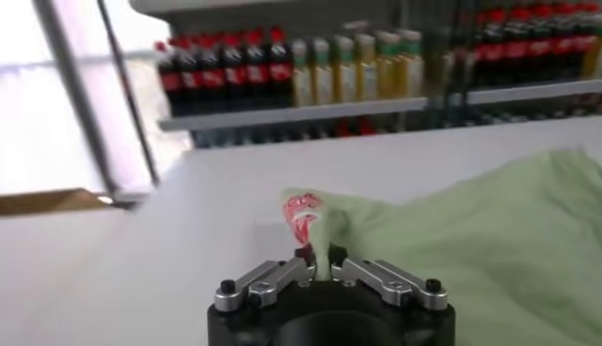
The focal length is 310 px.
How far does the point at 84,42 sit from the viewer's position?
1550 millimetres

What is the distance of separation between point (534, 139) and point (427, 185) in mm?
227

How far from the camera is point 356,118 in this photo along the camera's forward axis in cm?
122.4

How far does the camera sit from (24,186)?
188.6 centimetres

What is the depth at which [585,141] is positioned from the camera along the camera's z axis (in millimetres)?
433

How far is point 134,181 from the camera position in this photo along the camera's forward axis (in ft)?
6.213

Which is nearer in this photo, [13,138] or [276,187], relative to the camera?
[276,187]

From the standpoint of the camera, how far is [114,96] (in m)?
1.671

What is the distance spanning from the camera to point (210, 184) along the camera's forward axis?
41.0 centimetres

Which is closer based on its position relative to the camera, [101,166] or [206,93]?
[206,93]

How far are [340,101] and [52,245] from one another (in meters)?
0.882

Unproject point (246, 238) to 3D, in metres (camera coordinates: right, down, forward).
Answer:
(-0.053, 0.059, 0.304)

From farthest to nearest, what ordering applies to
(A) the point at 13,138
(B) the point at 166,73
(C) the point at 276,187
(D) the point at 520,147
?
(A) the point at 13,138
(B) the point at 166,73
(D) the point at 520,147
(C) the point at 276,187

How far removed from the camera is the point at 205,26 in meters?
1.235

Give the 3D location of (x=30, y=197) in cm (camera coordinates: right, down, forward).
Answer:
(-162.0, 12.0, 184.1)

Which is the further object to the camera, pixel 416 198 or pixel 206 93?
pixel 206 93

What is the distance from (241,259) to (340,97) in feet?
2.792

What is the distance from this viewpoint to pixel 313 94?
3.366ft

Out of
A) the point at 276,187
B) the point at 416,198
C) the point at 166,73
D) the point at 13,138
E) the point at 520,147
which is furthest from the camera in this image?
the point at 13,138

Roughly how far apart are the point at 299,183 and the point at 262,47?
0.722m

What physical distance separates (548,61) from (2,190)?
281.9 cm

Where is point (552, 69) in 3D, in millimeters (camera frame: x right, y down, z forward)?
(833, -360, 1018)

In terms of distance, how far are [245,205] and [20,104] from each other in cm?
202.1
